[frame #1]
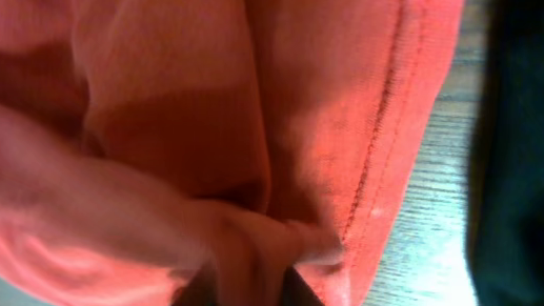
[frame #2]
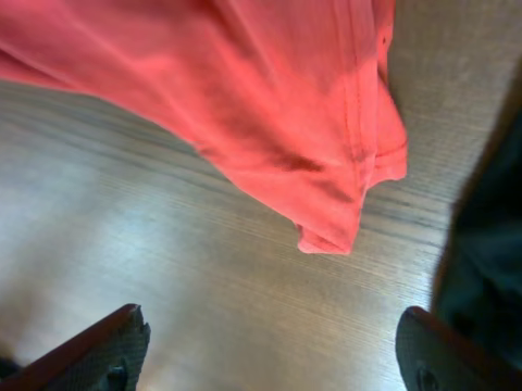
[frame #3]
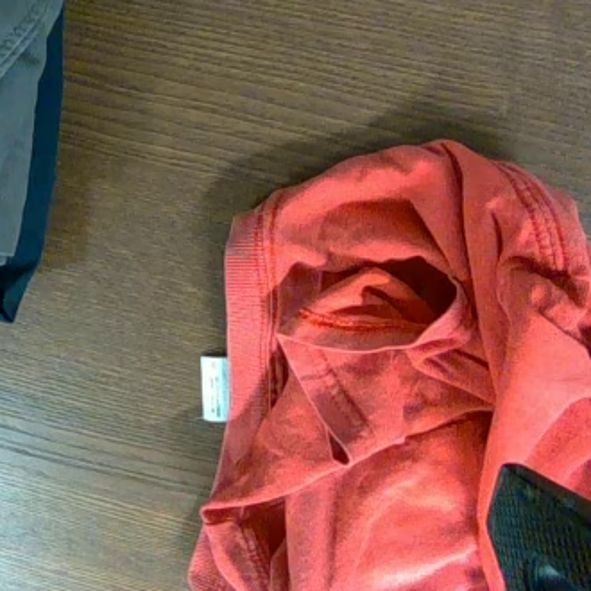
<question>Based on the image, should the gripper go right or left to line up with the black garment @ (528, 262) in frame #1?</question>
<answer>right</answer>
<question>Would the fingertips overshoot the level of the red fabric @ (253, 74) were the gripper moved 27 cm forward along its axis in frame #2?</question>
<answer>yes</answer>
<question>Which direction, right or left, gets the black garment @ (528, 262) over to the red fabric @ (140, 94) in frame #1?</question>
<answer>left</answer>
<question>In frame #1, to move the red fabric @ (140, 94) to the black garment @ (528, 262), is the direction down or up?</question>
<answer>down</answer>
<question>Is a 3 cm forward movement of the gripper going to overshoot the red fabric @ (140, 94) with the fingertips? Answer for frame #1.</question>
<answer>no</answer>
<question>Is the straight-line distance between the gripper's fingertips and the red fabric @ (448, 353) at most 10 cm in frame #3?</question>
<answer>no</answer>
